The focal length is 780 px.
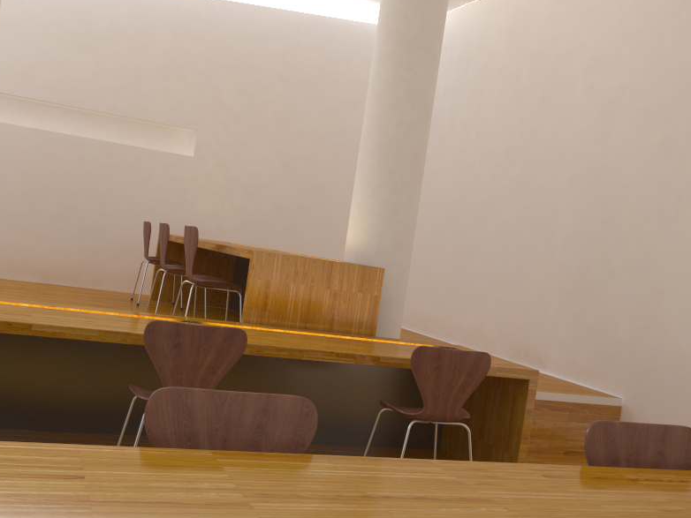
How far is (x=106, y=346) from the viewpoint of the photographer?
3.75m

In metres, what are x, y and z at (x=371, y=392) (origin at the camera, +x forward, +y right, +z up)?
(4.30, 0.14, -0.73)

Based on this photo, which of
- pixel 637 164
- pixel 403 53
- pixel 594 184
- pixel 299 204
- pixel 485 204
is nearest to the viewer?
pixel 403 53

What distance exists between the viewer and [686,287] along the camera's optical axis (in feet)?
15.3

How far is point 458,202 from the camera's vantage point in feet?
23.7

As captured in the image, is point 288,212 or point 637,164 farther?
point 288,212

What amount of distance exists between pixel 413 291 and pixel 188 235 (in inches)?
145

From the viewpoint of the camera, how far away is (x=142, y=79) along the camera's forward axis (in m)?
7.32

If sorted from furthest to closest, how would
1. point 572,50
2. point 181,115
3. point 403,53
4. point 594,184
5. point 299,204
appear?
point 299,204, point 181,115, point 572,50, point 594,184, point 403,53

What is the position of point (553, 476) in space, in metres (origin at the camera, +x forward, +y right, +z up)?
(1.77, 0.47, -0.49)

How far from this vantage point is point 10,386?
11.8ft

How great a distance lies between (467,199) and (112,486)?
6064 millimetres

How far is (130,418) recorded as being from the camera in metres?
3.81

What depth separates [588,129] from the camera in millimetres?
5670

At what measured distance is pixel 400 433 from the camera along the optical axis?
4382mm

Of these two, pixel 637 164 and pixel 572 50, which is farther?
pixel 572 50

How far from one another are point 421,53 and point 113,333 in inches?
107

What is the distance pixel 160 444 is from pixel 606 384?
13.5 ft

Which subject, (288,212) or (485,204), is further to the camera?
(288,212)

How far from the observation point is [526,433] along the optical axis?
3.82m

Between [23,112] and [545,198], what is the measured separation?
4716mm

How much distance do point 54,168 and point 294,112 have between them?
7.83ft

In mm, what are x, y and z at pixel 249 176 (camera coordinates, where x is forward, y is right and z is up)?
(7762, -953, 816)
